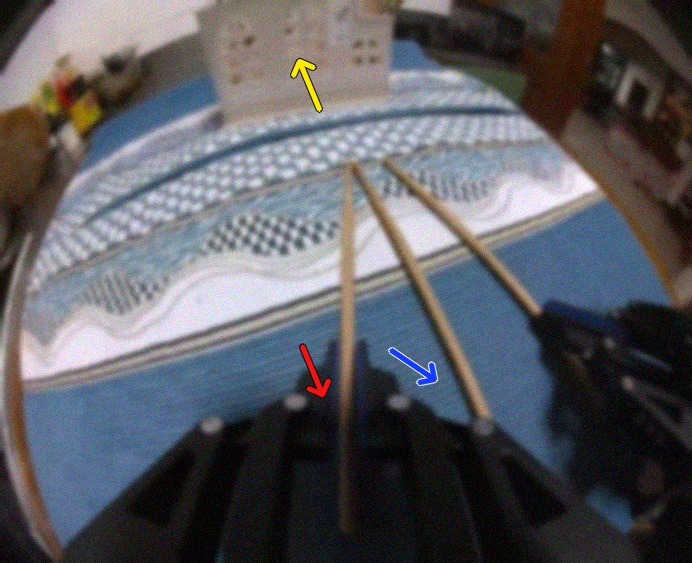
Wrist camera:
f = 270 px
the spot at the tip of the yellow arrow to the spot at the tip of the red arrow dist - 27.3 centimetres
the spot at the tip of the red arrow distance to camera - 8.7 centimetres
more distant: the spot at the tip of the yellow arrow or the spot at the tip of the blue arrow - the spot at the tip of the yellow arrow
